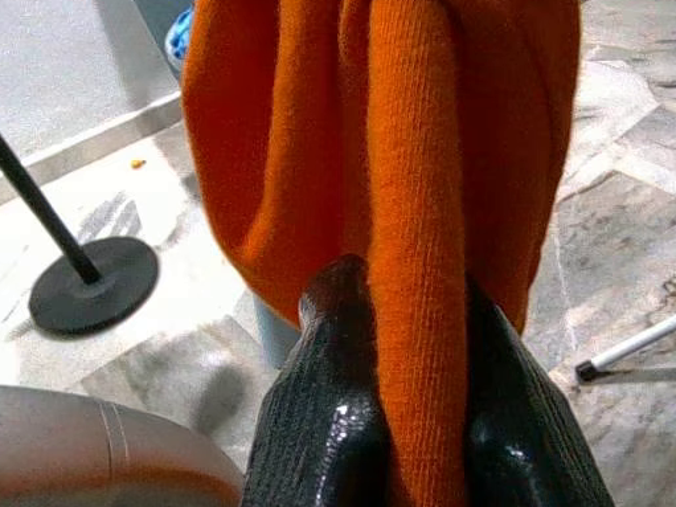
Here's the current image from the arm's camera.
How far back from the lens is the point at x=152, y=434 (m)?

approximately 0.40 m

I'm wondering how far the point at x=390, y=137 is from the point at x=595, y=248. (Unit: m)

approximately 1.15 m

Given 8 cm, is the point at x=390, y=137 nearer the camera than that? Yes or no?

yes

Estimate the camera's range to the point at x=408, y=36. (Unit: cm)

approximately 6 cm

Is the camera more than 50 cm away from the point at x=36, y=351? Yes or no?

yes

